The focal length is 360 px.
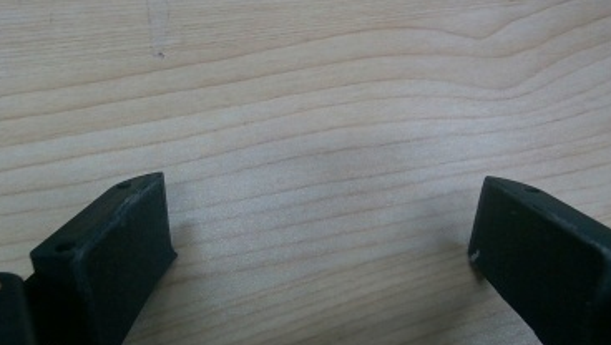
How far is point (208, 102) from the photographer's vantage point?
0.403ft

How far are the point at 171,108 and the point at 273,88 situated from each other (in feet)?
0.116

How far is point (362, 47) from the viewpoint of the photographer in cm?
13.7

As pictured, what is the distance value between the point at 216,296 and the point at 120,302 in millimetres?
30

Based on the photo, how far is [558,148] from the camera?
12.1 centimetres

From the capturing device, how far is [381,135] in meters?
0.120

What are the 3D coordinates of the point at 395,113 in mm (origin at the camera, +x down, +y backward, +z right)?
(-20, -124, 30)

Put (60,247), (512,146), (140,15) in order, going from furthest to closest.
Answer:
(140,15), (512,146), (60,247)

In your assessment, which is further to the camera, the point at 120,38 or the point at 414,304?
the point at 120,38

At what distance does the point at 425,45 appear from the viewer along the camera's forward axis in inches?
5.49

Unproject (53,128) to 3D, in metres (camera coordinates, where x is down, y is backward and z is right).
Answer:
(-0.015, -0.115, -0.083)

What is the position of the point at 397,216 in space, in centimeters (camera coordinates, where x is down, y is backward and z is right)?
(1.3, -10.7, 2.7)

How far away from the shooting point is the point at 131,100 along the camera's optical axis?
122mm

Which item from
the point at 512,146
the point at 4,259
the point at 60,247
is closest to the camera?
the point at 60,247

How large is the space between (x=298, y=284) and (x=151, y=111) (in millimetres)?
75

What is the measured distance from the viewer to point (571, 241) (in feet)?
0.214

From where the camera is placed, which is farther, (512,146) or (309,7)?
(309,7)

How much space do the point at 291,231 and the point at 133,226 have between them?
4.5 cm

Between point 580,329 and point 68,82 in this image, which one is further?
point 68,82

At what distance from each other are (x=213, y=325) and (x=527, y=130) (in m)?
0.116

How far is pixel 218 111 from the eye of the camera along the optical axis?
4.77 inches

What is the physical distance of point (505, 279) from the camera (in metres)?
0.081

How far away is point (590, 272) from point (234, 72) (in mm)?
112
